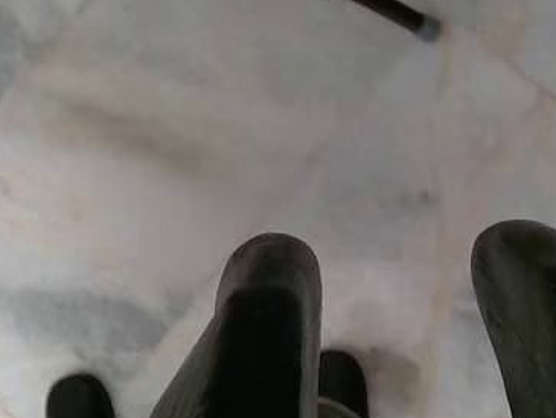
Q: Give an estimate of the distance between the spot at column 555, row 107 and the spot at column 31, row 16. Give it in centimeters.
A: ~59.0 cm
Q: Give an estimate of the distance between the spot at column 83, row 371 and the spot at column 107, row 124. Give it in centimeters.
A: ~26.8 cm
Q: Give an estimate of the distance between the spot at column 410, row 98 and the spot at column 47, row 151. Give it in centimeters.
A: ~40.1 cm
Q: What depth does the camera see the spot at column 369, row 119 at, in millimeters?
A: Depth: 661 mm.
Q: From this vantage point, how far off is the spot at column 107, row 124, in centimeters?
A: Maybe 70.0 cm.
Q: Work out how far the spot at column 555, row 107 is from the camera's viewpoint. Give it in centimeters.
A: I'd estimate 64.1 cm.
